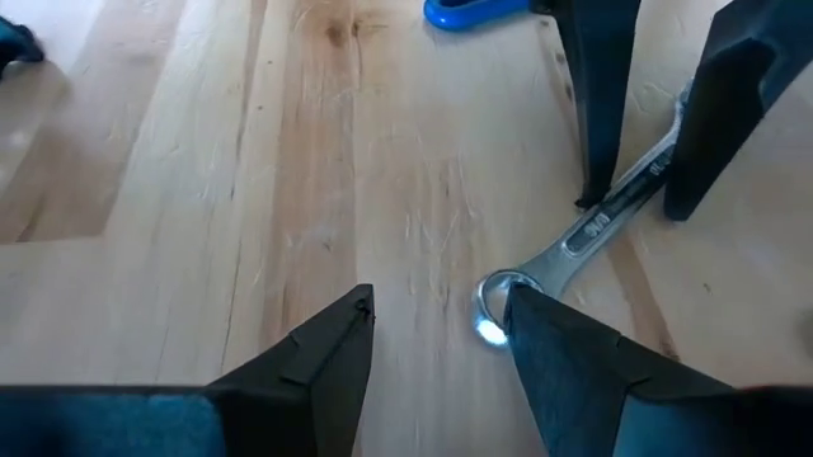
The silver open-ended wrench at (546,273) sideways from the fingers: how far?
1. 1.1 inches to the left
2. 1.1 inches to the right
2.
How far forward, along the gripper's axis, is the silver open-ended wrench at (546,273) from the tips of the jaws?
0.3 inches
